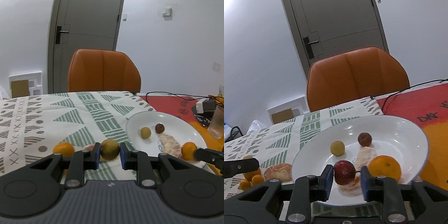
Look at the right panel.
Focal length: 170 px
**0.01 metres of clearance, enough for the small yellow fruit at [337, 148]? Write 1 for yes and 0 for no.**
0

**Can you measure the small yellow fruit at [337, 148] to the plate at [408, 126]?**
around 0.125 metres

**Which one is more distant from the lens: the dark red fruit at [343, 171] or the plate at [408, 126]?**
the plate

